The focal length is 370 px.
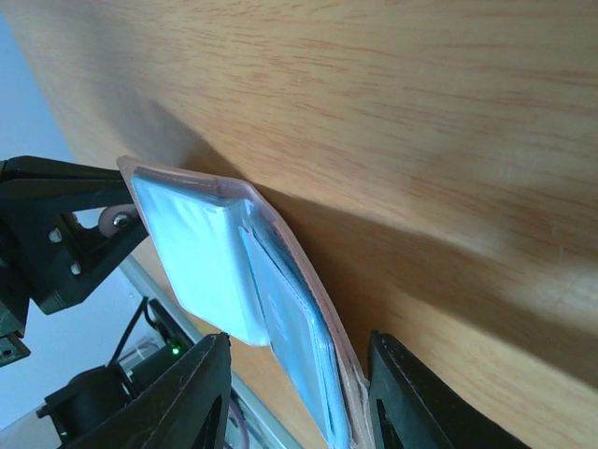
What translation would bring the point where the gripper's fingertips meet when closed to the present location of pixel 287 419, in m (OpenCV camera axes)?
(-0.007, 0.113, 0.177)

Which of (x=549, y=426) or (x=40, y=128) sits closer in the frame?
(x=549, y=426)

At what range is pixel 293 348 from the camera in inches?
5.29

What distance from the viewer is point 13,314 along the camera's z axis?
16.0cm

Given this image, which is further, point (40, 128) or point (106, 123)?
point (40, 128)

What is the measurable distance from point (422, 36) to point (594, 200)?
4.0cm

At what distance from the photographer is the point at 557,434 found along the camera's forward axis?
0.085 metres

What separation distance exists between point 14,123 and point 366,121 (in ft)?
1.902

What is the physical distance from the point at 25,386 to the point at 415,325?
2.609ft

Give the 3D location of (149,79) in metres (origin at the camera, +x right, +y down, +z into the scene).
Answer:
(-0.069, -0.067, 0.172)

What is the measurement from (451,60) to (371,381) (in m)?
0.078

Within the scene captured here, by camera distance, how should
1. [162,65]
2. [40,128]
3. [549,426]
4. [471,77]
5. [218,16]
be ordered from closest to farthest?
[471,77] < [549,426] < [218,16] < [162,65] < [40,128]

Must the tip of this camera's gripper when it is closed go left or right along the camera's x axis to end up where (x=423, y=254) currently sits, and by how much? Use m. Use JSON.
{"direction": "right", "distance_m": 0.031}

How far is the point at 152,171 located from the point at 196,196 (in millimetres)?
28

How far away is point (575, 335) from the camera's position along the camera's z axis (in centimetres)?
7.1

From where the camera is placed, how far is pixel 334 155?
9.9 centimetres

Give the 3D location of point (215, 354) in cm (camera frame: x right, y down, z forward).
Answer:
(-1.9, 3.0, 8.4)

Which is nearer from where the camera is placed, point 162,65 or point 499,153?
point 499,153

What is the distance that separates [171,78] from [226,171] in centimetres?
4.5

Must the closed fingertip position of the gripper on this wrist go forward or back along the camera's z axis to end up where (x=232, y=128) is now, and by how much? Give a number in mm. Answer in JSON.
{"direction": "forward", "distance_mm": 38}

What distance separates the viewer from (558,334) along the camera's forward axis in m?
0.073

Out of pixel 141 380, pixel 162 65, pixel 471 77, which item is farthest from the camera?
pixel 141 380

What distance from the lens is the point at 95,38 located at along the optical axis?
0.203 metres

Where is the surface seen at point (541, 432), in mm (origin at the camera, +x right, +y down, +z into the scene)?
(60, 51, 89)

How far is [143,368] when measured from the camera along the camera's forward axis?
1.344 ft

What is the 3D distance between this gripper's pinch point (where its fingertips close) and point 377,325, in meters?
0.037

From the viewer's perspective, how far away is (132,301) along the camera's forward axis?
0.723m
